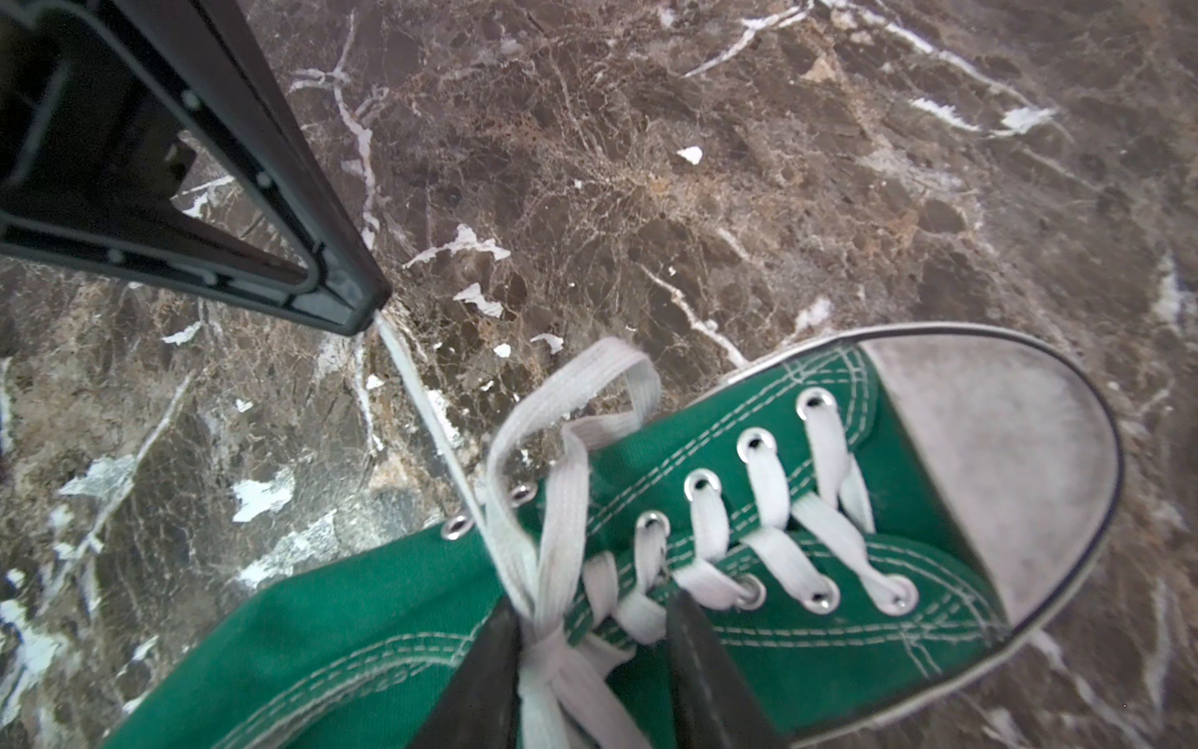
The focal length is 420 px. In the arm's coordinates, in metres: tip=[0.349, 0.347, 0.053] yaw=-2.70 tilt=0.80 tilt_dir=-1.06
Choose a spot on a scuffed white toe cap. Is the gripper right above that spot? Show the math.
Scuffed white toe cap: pixel (1008, 425)
Going straight down, the gripper lands at: (592, 615)
Error right in the image ≈ 0.102 m
Error up in the image ≈ 0.039 m
Image right, in the arm's axes = (cos(yaw), sin(yaw)) = (cos(-2.70), sin(-2.70)) = (-0.904, -0.427)
Image up, in the arm's axes = (-sin(yaw), cos(yaw)) = (0.427, -0.904)
Move = error right × image right + error up × image up = 0.102 × (-0.904, -0.427) + 0.039 × (0.427, -0.904) = (-0.076, -0.079) m
Target = tip + move = (0.349, 0.347) + (-0.076, -0.079) = (0.273, 0.268) m
Distance to move = √((-0.076)² + (-0.079)²) = 0.110 m
Lined up (within 0.02 m)? 0.110 ≥ 0.02, so no
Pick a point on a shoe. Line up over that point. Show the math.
Shoe: pixel (871, 500)
Going straight down, the gripper lands at: (592, 615)
Error right in the image ≈ 0.067 m
Error up in the image ≈ 0.023 m
Image right, in the arm's axes = (cos(yaw), sin(yaw)) = (cos(-2.70), sin(-2.70)) = (-0.904, -0.427)
Image up, in the arm's axes = (-sin(yaw), cos(yaw)) = (0.427, -0.904)
Move = error right × image right + error up × image up = 0.067 × (-0.904, -0.427) + 0.023 × (0.427, -0.904) = (-0.051, -0.049) m
Target = tip + move = (0.349, 0.347) + (-0.051, -0.049) = (0.298, 0.298) m
Distance to move = √((-0.051)² + (-0.049)²) = 0.071 m
Lined up before the move (within 0.02 m)? 0.071 ≥ 0.02, so no
